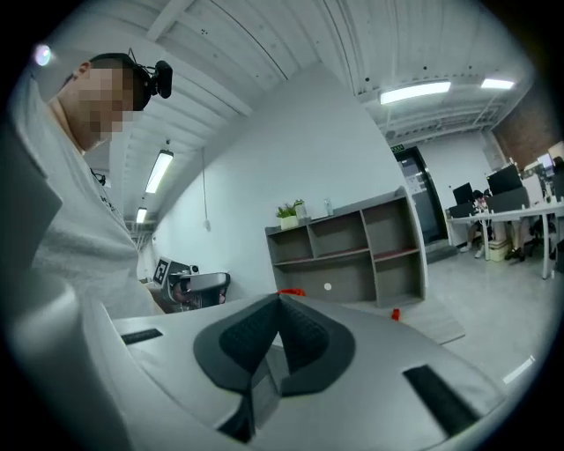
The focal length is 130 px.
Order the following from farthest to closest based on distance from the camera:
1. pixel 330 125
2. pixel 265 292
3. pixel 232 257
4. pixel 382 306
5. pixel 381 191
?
pixel 232 257
pixel 265 292
pixel 330 125
pixel 381 191
pixel 382 306

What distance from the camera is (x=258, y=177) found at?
1.17 m

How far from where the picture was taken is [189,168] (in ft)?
6.33

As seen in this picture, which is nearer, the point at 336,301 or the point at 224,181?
the point at 336,301

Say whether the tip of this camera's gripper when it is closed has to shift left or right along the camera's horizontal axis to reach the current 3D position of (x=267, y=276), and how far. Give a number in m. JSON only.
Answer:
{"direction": "left", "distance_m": 0.125}

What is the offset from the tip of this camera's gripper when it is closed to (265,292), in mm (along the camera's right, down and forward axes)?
(-143, 531, 973)

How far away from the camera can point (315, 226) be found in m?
0.90

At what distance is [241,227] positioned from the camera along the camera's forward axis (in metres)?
1.24

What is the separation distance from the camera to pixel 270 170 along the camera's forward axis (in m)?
1.11

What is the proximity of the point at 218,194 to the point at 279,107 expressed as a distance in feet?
3.80

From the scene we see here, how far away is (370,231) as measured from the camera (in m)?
0.72

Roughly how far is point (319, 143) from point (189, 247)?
215.6 centimetres

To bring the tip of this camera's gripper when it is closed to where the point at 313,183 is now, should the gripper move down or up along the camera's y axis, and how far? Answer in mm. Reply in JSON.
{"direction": "up", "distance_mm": 354}

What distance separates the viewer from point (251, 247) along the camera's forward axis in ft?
3.87

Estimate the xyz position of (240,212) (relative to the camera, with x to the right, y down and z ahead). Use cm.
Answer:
(-41.7, -11.7, 126.0)

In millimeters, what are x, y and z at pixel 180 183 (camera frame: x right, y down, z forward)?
(-1924, -771, 2079)

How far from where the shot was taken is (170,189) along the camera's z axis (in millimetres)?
2352

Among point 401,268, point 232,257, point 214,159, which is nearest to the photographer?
point 401,268

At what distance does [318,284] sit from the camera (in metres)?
0.85

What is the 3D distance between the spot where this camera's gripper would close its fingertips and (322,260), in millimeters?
805

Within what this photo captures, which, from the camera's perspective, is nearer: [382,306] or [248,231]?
[382,306]

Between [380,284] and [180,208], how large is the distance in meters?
2.81

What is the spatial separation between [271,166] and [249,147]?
15.65 inches

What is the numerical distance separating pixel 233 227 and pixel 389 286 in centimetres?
135.9

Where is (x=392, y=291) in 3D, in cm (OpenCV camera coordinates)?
(65.8, 39.9, 61.8)

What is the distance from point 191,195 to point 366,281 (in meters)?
2.34

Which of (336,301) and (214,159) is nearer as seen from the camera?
(336,301)
